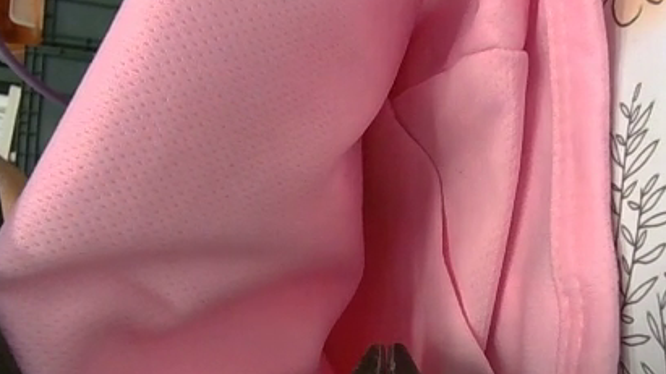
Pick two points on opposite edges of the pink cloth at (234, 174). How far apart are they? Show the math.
Real size: about 9.6 cm
Opposite edges: (34, 174), (608, 174)
Size in the image = 608 - 34 = 574 px
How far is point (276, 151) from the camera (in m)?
0.120
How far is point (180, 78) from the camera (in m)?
0.103
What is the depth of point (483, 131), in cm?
13.0
